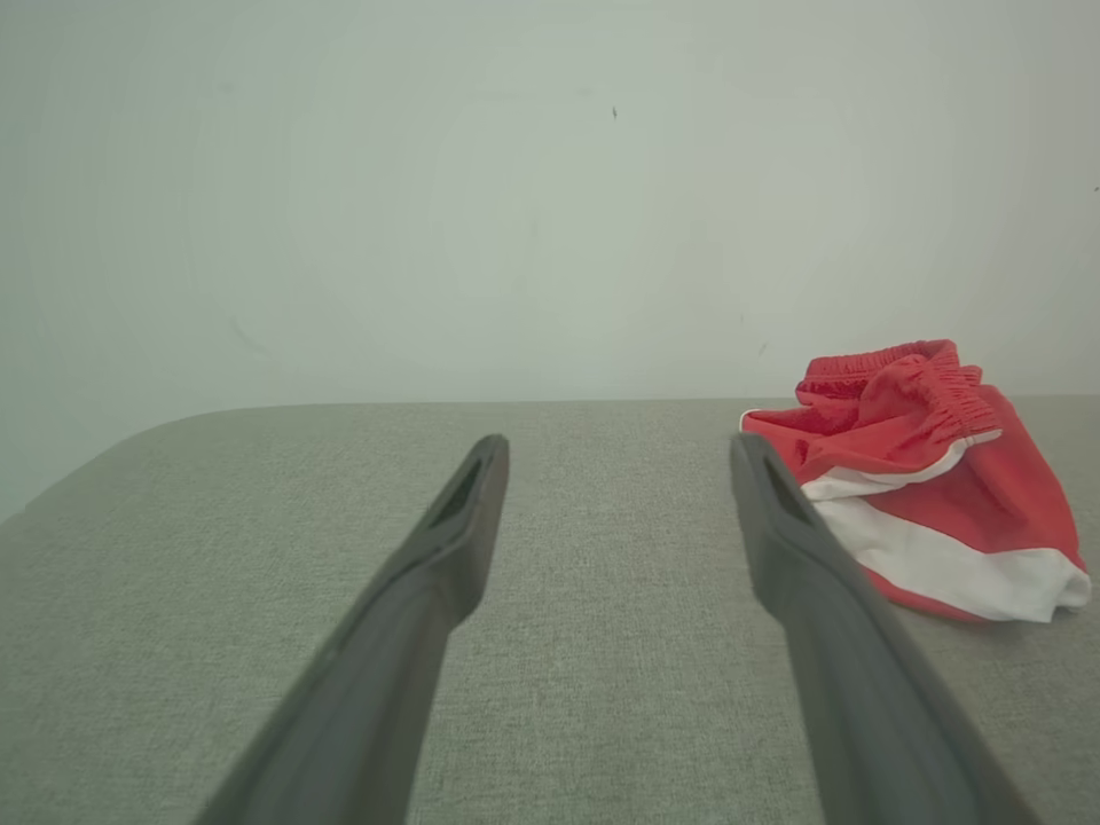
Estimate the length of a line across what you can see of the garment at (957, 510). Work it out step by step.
Actual size ≈ 19.2 cm
Edges: (825, 356), (1050, 619)
Apparent size = √((1050 − 825)² + (619 − 356)²) = 346 px
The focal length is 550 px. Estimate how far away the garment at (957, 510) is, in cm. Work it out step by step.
Distance = focal length × actual size / apparent size = 550 × 19.2 / 346 = 30.5 cm
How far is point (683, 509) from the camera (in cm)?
33.7
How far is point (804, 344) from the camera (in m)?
0.668
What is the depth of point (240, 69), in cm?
49.5
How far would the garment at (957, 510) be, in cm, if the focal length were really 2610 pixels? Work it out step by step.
Distance = focal length × actual size / apparent size = 2610 × 19.2 / 346 = 144.8 cm
